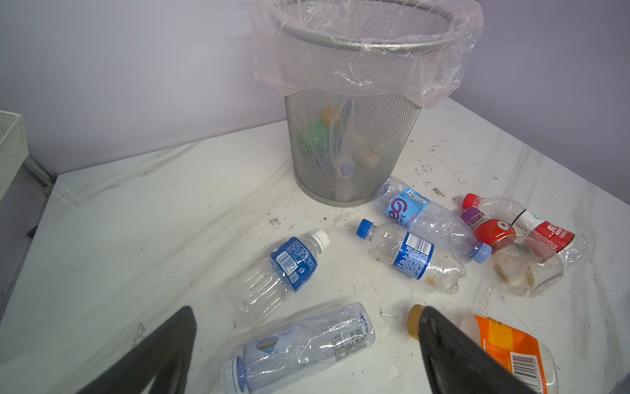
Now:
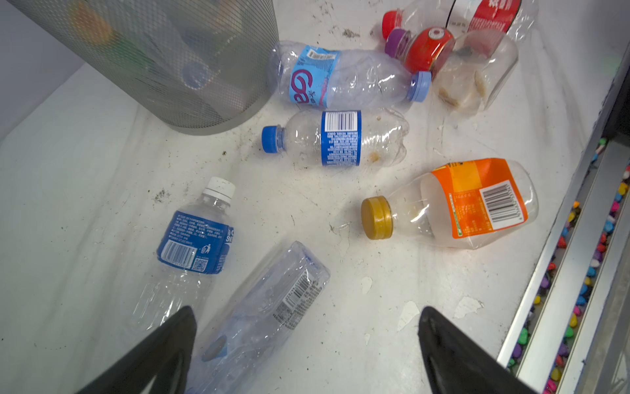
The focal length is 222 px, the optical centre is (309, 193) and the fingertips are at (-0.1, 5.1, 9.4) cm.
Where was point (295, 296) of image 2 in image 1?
[349, 336]
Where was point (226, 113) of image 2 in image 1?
[339, 197]
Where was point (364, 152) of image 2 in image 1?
[426, 273]
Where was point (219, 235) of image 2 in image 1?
[311, 267]
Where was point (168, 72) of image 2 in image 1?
[331, 160]
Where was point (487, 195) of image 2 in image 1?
[516, 359]
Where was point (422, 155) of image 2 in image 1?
[469, 301]
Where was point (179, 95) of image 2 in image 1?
[319, 172]
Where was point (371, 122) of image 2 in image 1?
[440, 256]
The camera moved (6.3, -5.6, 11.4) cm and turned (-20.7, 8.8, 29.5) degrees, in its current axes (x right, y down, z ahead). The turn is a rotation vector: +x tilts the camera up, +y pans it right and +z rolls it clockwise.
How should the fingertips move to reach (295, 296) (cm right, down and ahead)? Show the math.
Same point in image 1: (349, 336)
Lens distortion: small
Without the rotation = (349, 336) rotated by (20.7, -8.8, -29.5) degrees = (349, 218)
Disparity in y = 218 - 296 = -78 px
Pixels from centre = 218 - 193 = 25 px
Depth = (focal length * move down - pixels from centre * move ahead) / disparity = (222 * (-5.6) - 25 * 11.4) / (-78) = (-1243.2 - 285) / (-78) = -1528.2 / (-78) = 19.6 cm
Right of the camera ≈ -1.3 cm
Down from the camera ≈ 8.4 cm
Offset = (right, down, depth) - fingertips = (-1.3, 8.4, 19.6) - (-0.1, 5.1, 9.4) = (-1.2, 3.3, 10.2) cm
If I closed now, would that point be between the fingertips? no
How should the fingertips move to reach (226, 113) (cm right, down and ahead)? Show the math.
Same point in image 1: (339, 197)
Lens distortion: small
Without the rotation = (339, 197) rotated by (20.7, -8.8, -29.5) degrees = (283, 110)
Disparity in x = 283 - 226 = 57 px
Pixels from centre = 283 - 309 = -26 px
Depth = (focal length * move right - pixels from centre * move ahead) / disparity = (222 * 6.3 - (-26) * 11.4) / 57 = (1398.6 - (-296.4)) / 57 = 1695 / 57 = 29.7 cm
Right of the camera ≈ -11.2 cm
Down from the camera ≈ -10.1 cm
Offset = (right, down, depth) - fingertips = (-11.2, -10.1, 29.7) - (-0.1, 5.1, 9.4) = (-11.1, -15.2, 20.3) cm
If I closed now, would that point be between the fingertips? no
